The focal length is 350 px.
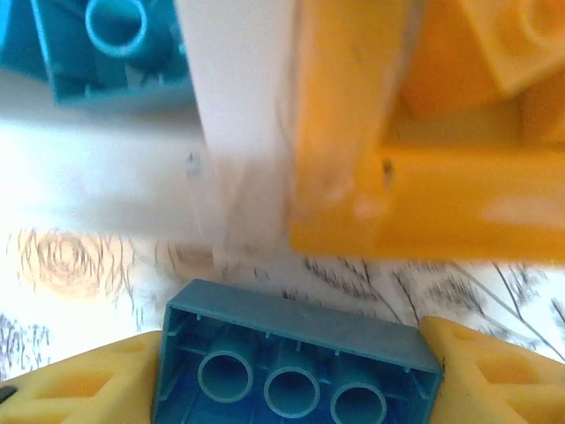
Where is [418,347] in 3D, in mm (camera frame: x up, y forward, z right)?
(-31, 78, 31)

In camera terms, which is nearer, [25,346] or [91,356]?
[91,356]

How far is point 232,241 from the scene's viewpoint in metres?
0.067

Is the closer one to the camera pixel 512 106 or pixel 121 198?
pixel 121 198

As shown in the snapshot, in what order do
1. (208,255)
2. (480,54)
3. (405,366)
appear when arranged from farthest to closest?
(208,255) → (405,366) → (480,54)

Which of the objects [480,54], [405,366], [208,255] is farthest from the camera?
[208,255]

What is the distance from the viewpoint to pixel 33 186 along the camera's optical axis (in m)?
0.063

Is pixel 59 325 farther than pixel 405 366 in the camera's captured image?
Yes

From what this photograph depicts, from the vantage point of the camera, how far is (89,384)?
0.235 feet

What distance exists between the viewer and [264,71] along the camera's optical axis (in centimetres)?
3.4

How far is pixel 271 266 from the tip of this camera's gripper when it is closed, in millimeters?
22

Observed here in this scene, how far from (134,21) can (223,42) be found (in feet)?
0.197

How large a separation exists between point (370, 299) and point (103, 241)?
8.3 centimetres

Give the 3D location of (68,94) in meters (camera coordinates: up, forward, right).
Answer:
(0.026, 0.075, -0.048)

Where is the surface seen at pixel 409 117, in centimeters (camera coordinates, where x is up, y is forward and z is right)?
(2.5, 9.1, 3.3)

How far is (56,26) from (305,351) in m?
0.090

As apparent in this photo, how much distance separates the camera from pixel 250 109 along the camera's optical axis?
39 mm

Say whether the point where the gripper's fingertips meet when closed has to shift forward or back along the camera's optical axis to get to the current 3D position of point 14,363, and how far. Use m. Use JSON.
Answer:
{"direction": "forward", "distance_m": 0.018}

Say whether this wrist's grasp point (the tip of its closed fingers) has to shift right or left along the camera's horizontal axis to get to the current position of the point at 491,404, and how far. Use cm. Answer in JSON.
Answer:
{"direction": "right", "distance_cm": 3.2}

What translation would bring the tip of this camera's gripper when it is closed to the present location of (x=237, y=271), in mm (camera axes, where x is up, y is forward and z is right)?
(18, 10, -15)

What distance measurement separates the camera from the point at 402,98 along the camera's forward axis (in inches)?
3.42

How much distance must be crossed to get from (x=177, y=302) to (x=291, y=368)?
2.9 cm

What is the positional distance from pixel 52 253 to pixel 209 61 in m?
0.100

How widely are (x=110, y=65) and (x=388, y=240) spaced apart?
79 millimetres

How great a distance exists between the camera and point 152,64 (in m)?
0.083

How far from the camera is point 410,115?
90 millimetres

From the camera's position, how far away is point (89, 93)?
0.253 feet
